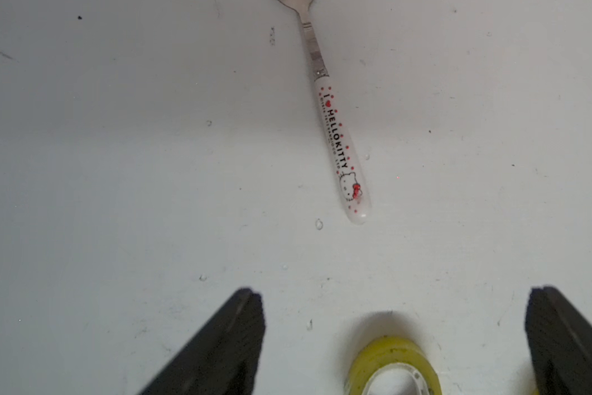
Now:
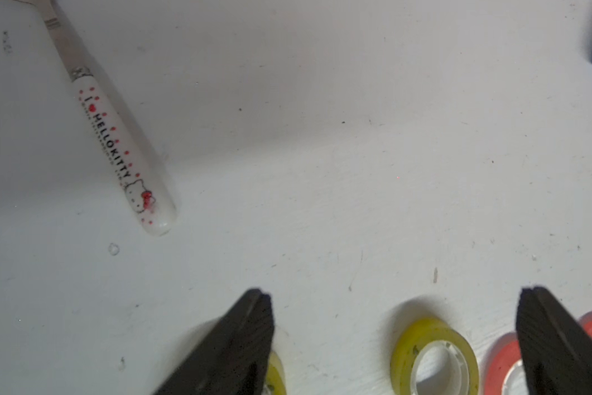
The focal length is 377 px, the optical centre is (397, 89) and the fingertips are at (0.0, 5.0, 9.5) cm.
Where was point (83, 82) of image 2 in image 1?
[324, 81]
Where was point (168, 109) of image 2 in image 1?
[375, 117]
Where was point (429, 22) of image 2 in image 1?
out of view
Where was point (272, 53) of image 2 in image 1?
[462, 88]
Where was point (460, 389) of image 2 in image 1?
out of view
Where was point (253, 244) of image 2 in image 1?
[424, 255]
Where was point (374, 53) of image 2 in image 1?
[548, 108]
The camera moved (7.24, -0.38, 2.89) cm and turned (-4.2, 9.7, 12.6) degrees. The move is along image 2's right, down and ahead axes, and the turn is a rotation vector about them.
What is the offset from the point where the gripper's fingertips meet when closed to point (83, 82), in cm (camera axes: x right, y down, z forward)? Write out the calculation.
Same point in image 1: (324, 81)
Lens distortion: small
Without the rotation = (324, 81) rotated by (4.2, -9.7, -12.6) degrees = (252, 77)
Shift in x = 252 - 83 = 169 px
Pixels from centre = 252 - 397 = -145 px
Depth = (focal length * move right - pixels from centre * move ahead) / shift = (377 * 7.24 - (-145) * 2.89) / 169 = (2729.48 - (-419.05)) / 169 = 3148.53 / 169 = 18.6 cm
Right of the camera = (x - centre x) * depth / focal length = (83 - 397) * 18.6 / 377 = -15.5 cm
Down from the camera = (y - centre y) * depth / focal length = (82 - 89) * 18.6 / 377 = -0.3 cm
Offset = (right, down, depth) - fingertips = (-15.5, -0.3, 18.6) - (0.0, 5.0, 9.5) = (-15.5, -5.3, 9.1) cm
Between the fingers? no
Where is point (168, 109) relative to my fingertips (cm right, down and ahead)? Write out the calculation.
Same point in image 1: (375, 117)
Lens distortion: small
Without the rotation = (375, 117) rotated by (4.2, -9.7, -12.6) degrees = (314, 101)
Shift in x = 314 - 168 = 146 px
Pixels from centre = 314 - 397 = -83 px
Depth = (focal length * move right - pixels from centre * move ahead) / shift = (377 * 7.24 - (-83) * 2.89) / 146 = (2729.48 - (-239.87)) / 146 = 2969.35 / 146 = 20.3 cm
Right of the camera = (x - centre x) * depth / focal length = (168 - 397) * 20.3 / 377 = -12.3 cm
Down from the camera = (y - centre y) * depth / focal length = (109 - 89) * 20.3 / 377 = 1.1 cm
Offset = (right, down, depth) - fingertips = (-12.3, 1.1, 20.3) - (0.0, 5.0, 9.5) = (-12.3, -3.9, 10.8) cm
Between the fingers? no
